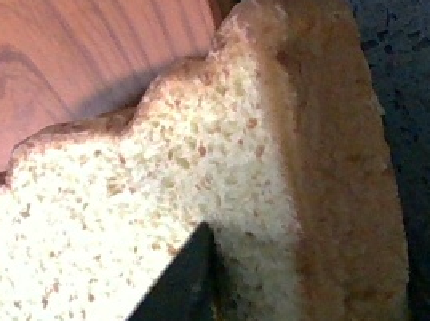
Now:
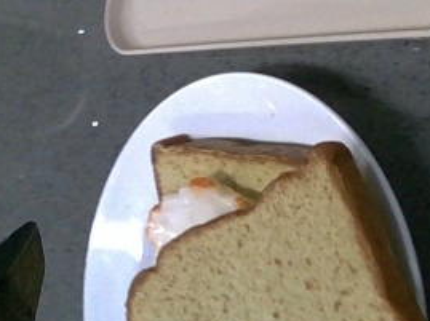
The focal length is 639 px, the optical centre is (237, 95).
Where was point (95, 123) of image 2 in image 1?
out of view
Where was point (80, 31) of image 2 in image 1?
out of view
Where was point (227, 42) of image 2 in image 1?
out of view
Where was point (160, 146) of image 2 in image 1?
out of view
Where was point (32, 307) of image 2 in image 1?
on the gripper
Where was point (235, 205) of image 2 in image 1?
out of view
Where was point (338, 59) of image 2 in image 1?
out of view
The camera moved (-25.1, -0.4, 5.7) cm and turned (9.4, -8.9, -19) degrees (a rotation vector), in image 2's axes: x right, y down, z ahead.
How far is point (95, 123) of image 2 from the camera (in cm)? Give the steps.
Match in image 1: out of view, so can't triangulate
Estimated depth ≈ 47.0 cm
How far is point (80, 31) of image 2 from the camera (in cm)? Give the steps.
Match in image 1: out of view, so can't triangulate
Estimated depth ≈ 50.8 cm
